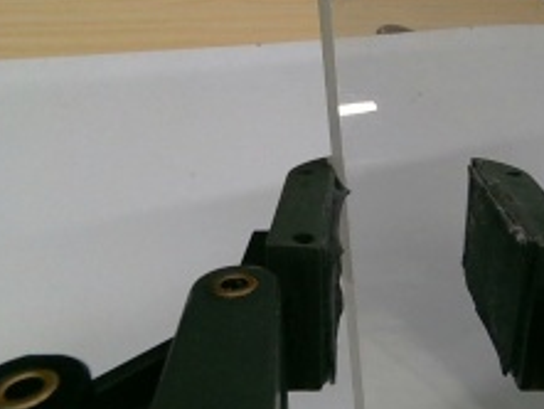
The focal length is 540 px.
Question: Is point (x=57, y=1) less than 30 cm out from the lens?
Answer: no

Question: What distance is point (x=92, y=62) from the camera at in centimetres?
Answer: approximately 35.8 cm

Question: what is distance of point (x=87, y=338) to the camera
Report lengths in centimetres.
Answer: approximately 25.1 cm

